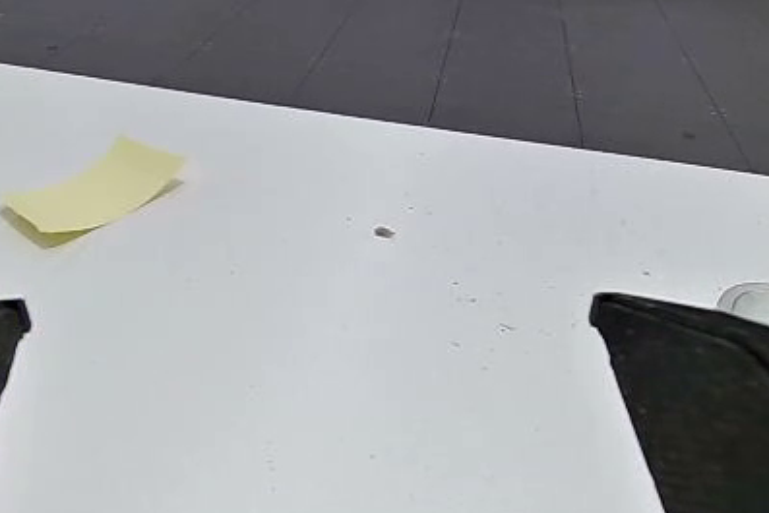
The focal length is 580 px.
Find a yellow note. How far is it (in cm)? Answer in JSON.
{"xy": [132, 171], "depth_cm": 37.4}
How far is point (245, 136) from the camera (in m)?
0.417
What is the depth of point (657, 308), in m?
0.083
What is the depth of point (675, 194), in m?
0.372
